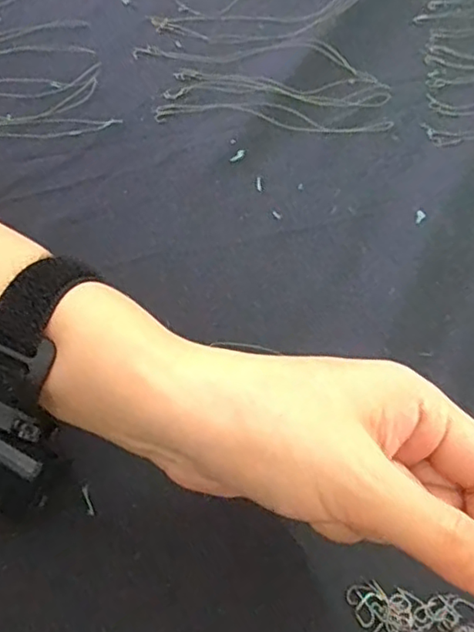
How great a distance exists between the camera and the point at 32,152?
359 millimetres

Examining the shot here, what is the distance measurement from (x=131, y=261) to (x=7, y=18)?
247 mm

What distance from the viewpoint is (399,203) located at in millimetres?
378

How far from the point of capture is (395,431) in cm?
20.2

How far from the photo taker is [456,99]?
440 millimetres

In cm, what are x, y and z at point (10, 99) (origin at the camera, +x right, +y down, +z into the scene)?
(-15.3, -14.7, 38.2)

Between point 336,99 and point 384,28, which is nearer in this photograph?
point 336,99

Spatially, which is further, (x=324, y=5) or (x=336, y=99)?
(x=324, y=5)

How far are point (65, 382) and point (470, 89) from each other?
37.7 centimetres

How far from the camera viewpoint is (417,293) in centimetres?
34.4

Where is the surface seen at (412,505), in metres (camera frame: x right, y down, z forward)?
(0.050, 0.055, 0.182)

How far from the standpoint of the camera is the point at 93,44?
0.428m

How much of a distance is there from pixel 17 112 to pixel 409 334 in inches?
11.05

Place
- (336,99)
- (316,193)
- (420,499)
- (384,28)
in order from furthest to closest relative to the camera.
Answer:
(384,28)
(336,99)
(316,193)
(420,499)

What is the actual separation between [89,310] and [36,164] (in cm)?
18.9

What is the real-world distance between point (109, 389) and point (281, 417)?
0.188 ft

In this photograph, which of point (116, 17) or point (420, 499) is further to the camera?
point (116, 17)

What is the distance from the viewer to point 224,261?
0.332 metres

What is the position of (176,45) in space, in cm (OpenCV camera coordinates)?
(-4.6, -19.9, 43.4)

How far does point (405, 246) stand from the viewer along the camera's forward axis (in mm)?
358

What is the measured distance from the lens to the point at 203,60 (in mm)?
429

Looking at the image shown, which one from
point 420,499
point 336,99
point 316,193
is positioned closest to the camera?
point 420,499

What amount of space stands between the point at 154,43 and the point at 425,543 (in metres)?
0.385
